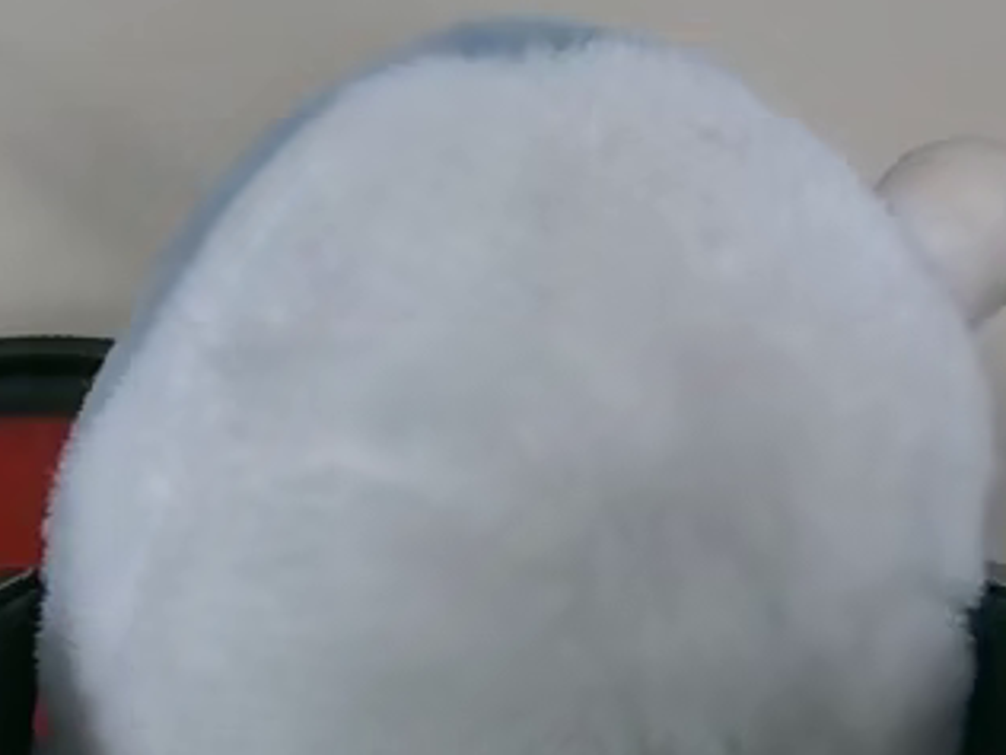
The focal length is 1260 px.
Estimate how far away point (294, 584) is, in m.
0.078
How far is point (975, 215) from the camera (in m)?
0.107
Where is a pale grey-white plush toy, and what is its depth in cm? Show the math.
Location: (542, 571)
Edge pixels: (47, 534), (966, 696)
Span in the image = sqrt((966 - 47)**2 + (696 - 534)**2) = 933 px
Real span ~ 6.3 cm
Distance from the camera = focal length * real span / span in the image = 1260 * 6.3 / 933 = 8.5 cm
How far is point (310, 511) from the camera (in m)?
0.078
